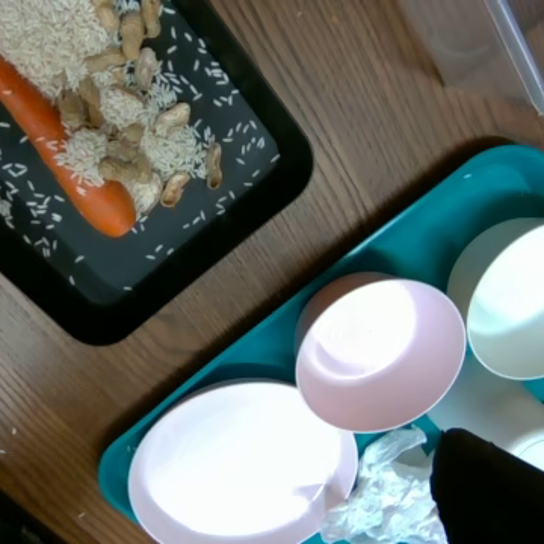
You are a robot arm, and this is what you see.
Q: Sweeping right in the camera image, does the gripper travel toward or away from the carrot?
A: away from
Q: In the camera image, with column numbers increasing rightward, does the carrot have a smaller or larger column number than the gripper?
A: smaller
